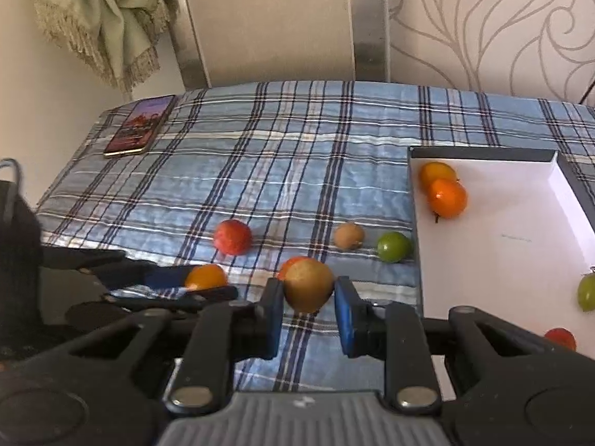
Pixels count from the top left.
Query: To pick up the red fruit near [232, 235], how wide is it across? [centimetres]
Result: 3.4 cm
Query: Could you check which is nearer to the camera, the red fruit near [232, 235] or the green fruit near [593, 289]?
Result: the green fruit
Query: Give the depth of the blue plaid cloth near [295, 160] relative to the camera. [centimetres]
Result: 44.9 cm
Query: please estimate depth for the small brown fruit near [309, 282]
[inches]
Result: 5.3 in
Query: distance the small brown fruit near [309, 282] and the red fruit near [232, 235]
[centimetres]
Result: 21.1 cm
